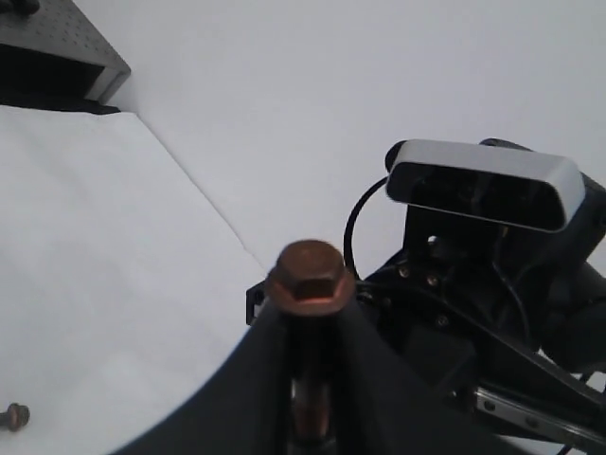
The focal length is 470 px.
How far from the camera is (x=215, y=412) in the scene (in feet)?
0.226

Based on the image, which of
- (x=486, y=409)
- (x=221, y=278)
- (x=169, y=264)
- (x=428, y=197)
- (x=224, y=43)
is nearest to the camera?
(x=486, y=409)

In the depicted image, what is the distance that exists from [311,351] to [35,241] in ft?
1.471

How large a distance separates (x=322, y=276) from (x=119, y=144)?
0.671 m

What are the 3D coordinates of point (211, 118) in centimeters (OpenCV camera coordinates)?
(-15.5, -15.0, 78.9)

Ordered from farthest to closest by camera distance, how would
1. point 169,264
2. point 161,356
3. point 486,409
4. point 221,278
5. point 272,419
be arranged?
point 221,278 > point 169,264 > point 161,356 > point 486,409 > point 272,419

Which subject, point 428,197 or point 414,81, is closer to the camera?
point 428,197

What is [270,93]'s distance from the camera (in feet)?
2.454

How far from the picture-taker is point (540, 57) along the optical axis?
61.7 centimetres

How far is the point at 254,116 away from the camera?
76.4cm

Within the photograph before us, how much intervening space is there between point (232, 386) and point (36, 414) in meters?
0.357

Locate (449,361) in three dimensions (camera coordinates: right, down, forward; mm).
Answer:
(55, 58, 178)

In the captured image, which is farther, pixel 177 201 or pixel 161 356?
pixel 177 201

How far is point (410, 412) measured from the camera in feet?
0.225

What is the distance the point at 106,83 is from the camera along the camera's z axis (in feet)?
2.519

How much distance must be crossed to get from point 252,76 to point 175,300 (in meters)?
0.382

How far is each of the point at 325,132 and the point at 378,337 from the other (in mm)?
652

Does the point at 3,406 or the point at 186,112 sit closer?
the point at 3,406

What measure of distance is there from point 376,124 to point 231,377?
25.71 inches

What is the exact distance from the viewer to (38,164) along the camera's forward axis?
539mm

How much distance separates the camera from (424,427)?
65 mm

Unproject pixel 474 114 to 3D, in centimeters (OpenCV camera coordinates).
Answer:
(23.8, -13.0, 65.6)

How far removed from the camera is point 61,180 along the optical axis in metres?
0.550
